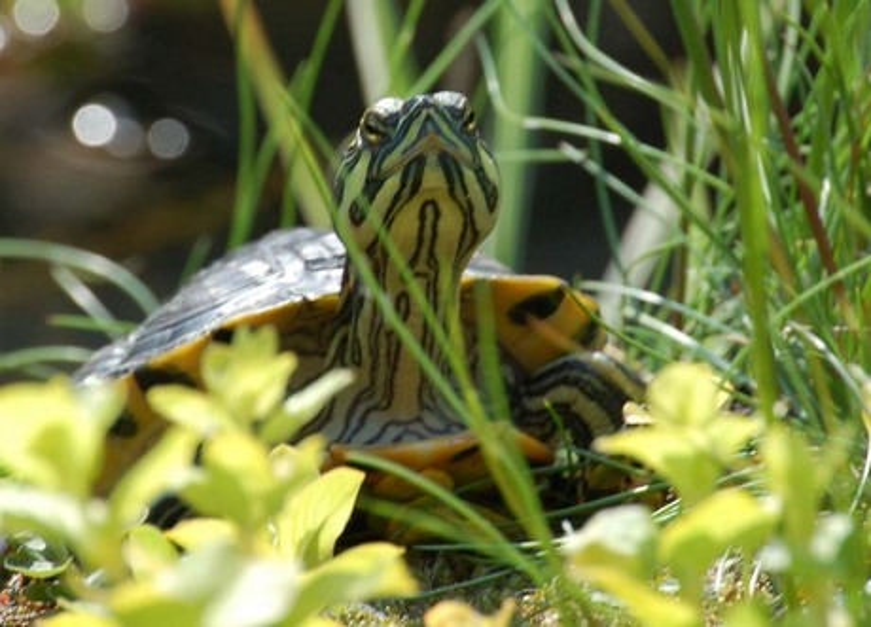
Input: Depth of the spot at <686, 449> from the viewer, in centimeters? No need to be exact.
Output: It's roughly 42cm from the lens.
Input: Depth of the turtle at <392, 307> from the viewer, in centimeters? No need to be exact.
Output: It's roughly 70cm from the lens.
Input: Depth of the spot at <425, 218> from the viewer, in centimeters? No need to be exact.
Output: It's roughly 67cm from the lens.
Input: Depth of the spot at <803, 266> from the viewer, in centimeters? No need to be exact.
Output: It's roughly 65cm from the lens.
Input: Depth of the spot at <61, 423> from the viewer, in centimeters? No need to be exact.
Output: It's roughly 41cm from the lens.
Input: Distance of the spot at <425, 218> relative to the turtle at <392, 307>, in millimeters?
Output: 42mm
